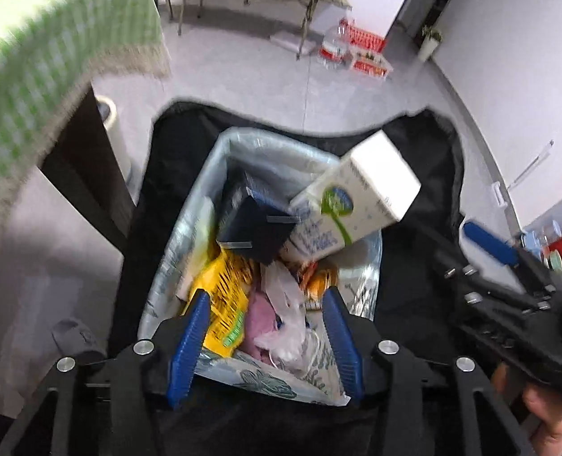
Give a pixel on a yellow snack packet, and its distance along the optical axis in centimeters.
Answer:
(223, 297), 24.5 centimeters

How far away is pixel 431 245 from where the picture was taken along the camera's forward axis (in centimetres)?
16.3

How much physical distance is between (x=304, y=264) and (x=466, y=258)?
228 millimetres

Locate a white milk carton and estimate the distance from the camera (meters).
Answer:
(353, 203), 0.247 meters

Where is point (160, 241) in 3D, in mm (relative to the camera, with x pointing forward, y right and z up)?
(395, -184, -21)

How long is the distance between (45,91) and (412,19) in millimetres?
4477

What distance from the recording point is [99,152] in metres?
0.29

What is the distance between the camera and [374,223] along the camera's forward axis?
0.803 ft

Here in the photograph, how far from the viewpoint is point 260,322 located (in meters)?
0.31

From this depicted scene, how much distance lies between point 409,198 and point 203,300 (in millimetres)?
209

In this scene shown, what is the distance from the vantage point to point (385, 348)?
75 mm

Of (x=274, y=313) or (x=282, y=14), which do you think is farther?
(x=282, y=14)

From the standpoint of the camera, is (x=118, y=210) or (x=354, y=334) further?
(x=118, y=210)

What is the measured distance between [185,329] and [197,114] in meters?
0.38

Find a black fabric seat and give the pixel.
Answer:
(416, 283)

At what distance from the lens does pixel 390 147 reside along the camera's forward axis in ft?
0.84

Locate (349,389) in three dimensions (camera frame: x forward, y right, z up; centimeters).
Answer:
(7.2, 2.1, -4.9)

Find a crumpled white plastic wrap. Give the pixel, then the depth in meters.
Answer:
(286, 310), 0.321 meters

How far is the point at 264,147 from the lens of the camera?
31.0 centimetres

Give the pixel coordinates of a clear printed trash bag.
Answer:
[167,279]

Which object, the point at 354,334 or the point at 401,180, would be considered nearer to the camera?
the point at 354,334

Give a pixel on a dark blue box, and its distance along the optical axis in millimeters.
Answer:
(254, 225), 261 millimeters

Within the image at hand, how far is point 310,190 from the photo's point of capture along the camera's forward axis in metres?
0.28
